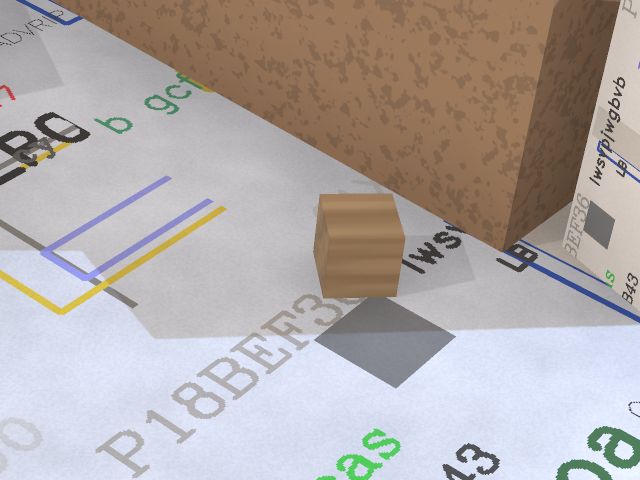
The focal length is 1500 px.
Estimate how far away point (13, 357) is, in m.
0.369
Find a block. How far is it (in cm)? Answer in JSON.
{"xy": [358, 245], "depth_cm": 38.8}
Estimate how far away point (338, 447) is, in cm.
35.5
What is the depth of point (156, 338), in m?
0.379
